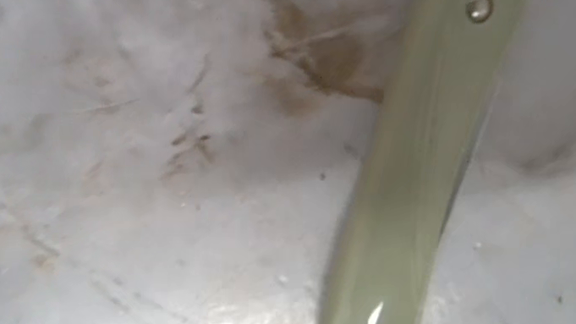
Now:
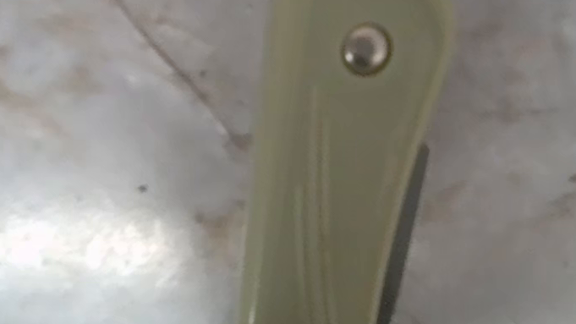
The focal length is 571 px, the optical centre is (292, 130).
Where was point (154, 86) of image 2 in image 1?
out of view
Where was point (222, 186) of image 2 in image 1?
out of view
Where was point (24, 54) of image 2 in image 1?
out of view
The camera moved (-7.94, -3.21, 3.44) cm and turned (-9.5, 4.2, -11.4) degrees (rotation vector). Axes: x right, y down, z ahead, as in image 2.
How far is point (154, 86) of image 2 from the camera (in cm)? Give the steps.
Same point in image 1: out of view, so can't triangulate
Depth ≈ 8.5 cm
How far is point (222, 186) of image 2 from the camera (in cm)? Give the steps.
Same point in image 1: out of view, so can't triangulate
Depth ≈ 9.1 cm
